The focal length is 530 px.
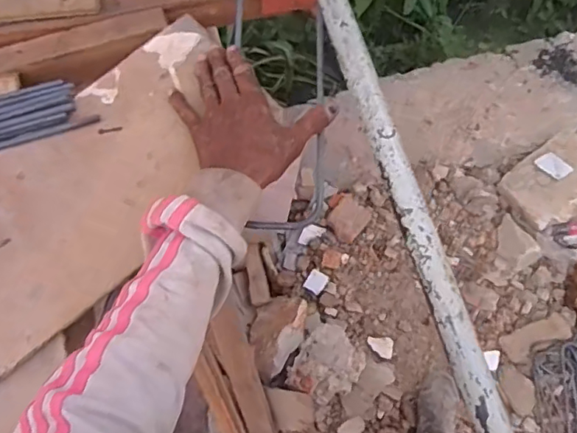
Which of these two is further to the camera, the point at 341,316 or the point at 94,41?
the point at 341,316

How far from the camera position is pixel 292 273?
1490mm

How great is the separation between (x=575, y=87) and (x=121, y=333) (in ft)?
5.45

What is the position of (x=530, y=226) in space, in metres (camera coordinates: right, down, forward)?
(0.672, 0.030, 1.474)

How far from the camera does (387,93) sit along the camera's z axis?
165.6cm

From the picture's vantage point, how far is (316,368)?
133.2 cm

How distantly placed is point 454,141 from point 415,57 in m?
0.60

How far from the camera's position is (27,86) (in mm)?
593

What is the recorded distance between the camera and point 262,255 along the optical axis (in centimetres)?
148.7

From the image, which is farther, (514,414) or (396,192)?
(514,414)

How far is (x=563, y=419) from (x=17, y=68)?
1429mm

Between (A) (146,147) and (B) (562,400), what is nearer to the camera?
(A) (146,147)

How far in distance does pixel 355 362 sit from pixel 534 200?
0.68m

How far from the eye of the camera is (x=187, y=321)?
0.43m

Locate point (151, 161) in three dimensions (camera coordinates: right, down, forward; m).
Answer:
(-0.143, -0.057, 0.564)

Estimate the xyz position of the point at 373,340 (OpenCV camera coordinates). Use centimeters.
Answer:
(23.2, 33.6, 142.9)

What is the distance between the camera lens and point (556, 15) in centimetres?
214.9

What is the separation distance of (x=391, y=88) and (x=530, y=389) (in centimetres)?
95.2

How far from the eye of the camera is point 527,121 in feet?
5.31

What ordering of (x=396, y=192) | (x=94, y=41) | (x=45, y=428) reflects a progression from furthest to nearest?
(x=94, y=41) → (x=396, y=192) → (x=45, y=428)

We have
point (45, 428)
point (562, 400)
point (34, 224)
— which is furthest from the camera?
point (562, 400)

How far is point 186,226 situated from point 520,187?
4.256ft

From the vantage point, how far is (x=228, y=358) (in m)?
1.30
